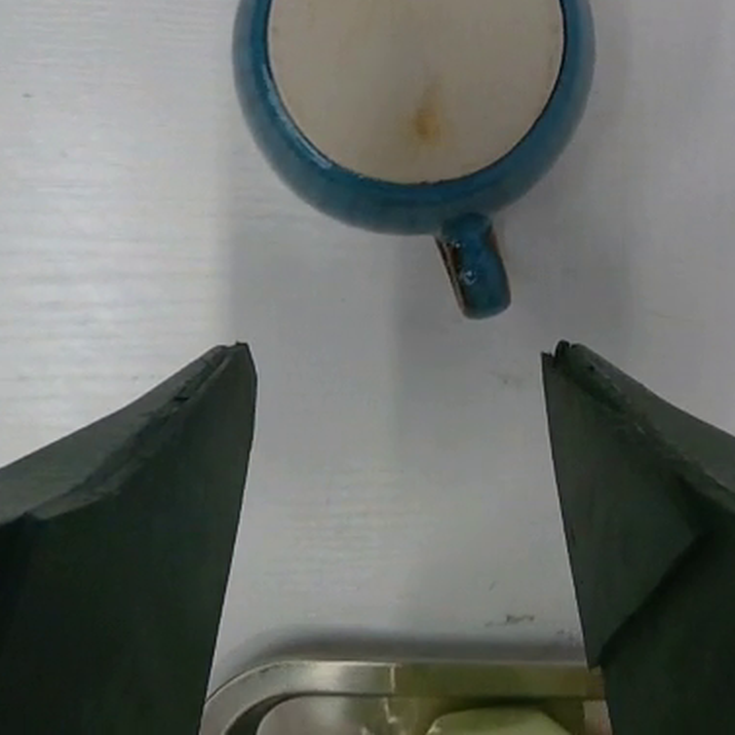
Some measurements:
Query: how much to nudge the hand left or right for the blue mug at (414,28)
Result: right 3 mm
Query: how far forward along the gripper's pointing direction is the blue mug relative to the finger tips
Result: ~61 mm
